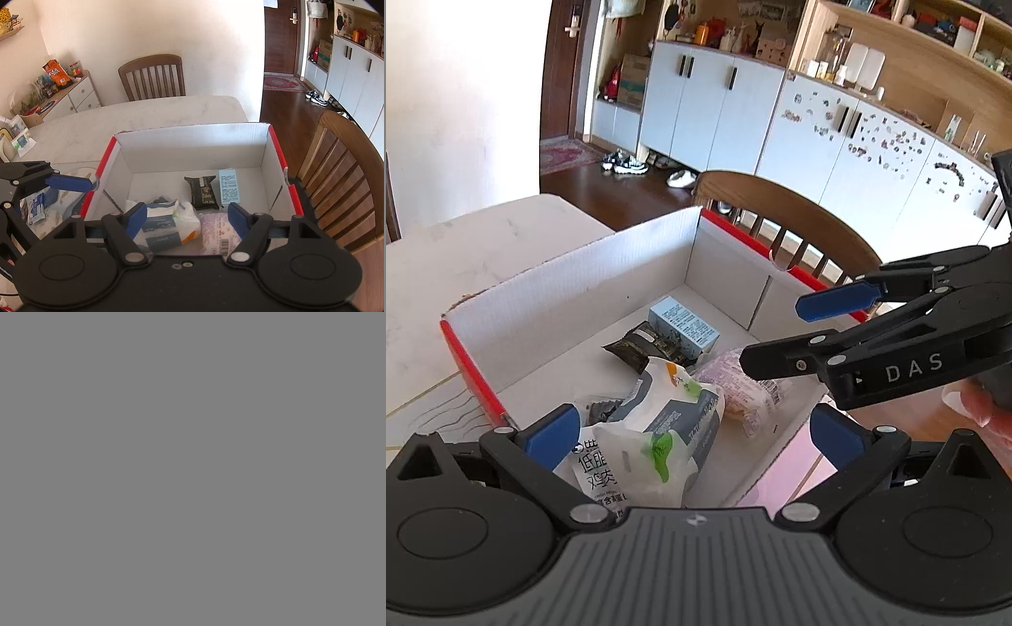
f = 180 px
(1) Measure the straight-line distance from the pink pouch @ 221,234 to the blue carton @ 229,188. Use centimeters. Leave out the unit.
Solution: 8.7
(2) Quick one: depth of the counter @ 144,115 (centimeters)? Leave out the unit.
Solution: 54.6
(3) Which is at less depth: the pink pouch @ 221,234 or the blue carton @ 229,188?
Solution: pink pouch
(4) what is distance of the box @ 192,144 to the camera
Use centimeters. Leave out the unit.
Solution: 31.6
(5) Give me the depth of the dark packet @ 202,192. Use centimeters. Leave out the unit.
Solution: 29.4
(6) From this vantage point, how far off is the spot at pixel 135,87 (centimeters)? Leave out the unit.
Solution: 119.0
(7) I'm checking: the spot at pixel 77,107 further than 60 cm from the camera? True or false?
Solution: True.
